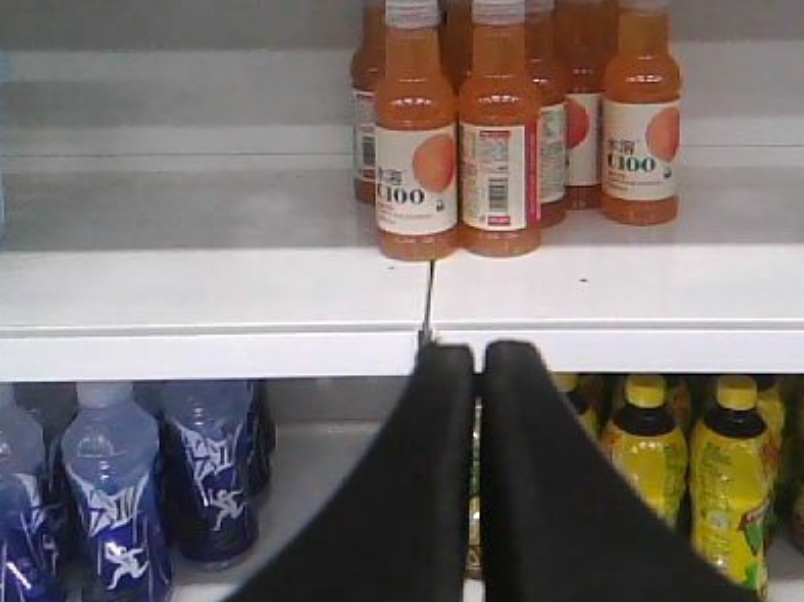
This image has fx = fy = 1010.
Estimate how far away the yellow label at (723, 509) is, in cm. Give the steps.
Actual span ≈ 5.4 cm
Edges: (694, 509), (768, 509)
Apparent span = 768 - 694 = 74 px
Distance from the camera = focal length · actual span / apparent span = 1010 · 5.4 / 74 = 73.7 cm
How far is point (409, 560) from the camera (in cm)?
7.3
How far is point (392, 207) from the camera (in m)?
0.761
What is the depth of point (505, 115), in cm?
74.2
